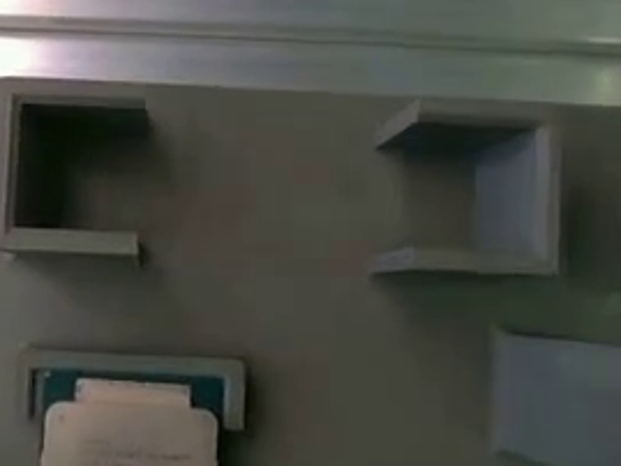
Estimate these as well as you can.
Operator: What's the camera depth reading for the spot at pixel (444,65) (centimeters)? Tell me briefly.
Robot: Roughly 26.4 centimeters.
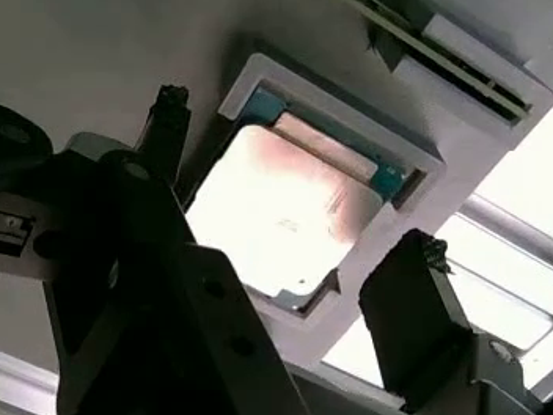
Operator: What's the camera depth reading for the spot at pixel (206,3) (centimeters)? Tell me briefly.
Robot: Roughly 15.0 centimeters.
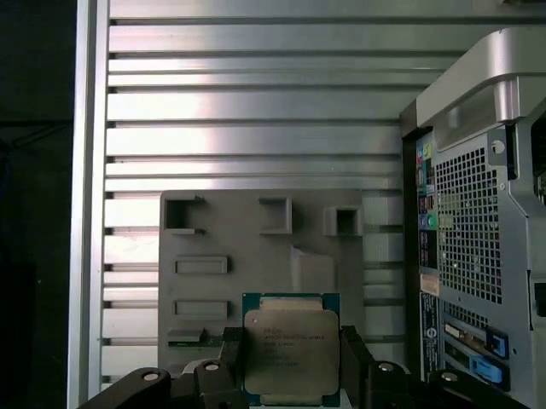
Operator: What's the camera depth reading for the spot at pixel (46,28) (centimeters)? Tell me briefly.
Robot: Roughly 127.4 centimeters.
